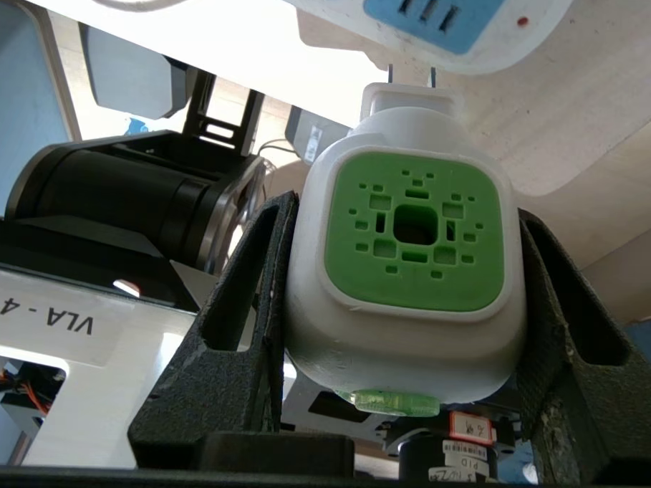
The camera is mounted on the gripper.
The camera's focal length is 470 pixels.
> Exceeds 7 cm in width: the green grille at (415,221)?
No
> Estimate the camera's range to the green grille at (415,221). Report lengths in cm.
Roughly 10.7 cm from the viewpoint.
